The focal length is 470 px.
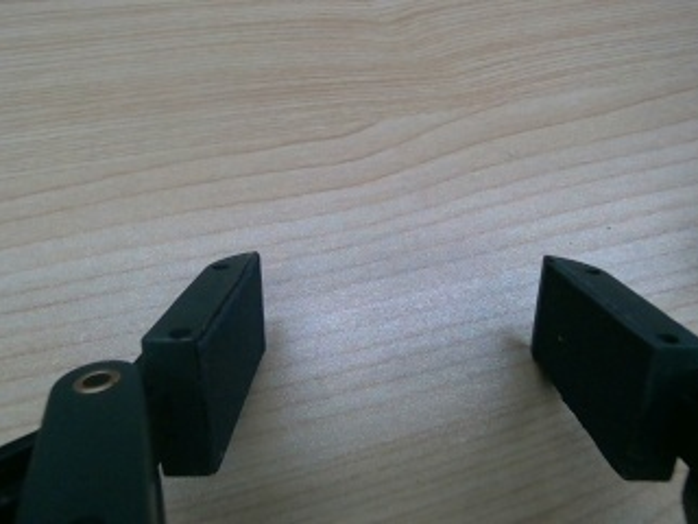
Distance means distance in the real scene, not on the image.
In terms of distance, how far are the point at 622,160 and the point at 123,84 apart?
15.6 centimetres

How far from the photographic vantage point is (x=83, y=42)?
0.161 m

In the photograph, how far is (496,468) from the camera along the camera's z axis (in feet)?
0.317

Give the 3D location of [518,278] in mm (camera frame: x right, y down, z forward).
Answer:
(42, 4, 118)

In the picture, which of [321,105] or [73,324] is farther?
[321,105]

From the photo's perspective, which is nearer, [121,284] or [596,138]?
[121,284]

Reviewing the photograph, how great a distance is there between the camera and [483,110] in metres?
0.146

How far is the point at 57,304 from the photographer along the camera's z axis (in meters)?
0.113

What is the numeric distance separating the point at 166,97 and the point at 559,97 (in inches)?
4.90

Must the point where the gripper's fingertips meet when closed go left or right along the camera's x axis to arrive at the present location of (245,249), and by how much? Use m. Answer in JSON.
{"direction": "left", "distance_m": 0.038}

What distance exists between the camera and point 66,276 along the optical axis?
0.384ft

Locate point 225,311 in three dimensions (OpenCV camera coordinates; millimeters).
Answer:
(-19, 8, 75)

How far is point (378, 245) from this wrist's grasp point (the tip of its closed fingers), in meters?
0.015

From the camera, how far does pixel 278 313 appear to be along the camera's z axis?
0.369 ft

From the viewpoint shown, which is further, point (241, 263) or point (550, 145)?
point (550, 145)

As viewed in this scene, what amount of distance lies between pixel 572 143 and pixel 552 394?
0.078m

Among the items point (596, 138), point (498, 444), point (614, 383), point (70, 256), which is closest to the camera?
point (614, 383)

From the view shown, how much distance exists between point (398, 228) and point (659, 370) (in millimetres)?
73

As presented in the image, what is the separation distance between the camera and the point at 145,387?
6.7 cm

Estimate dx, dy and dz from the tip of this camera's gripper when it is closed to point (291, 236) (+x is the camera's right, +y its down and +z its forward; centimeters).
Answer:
(-2.7, -1.3, 1.1)

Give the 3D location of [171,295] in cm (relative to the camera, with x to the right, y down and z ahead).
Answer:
(-4.3, 0.8, 11.5)

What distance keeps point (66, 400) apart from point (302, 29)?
14.5cm

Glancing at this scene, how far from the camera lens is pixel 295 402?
0.336ft

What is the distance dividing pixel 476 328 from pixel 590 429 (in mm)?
38

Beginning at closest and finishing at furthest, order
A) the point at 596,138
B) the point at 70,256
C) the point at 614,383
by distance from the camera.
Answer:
the point at 614,383, the point at 70,256, the point at 596,138

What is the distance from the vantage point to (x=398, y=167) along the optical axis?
0.442ft

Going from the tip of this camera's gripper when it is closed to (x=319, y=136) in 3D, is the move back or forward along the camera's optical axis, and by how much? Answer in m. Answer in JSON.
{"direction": "forward", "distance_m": 0.028}
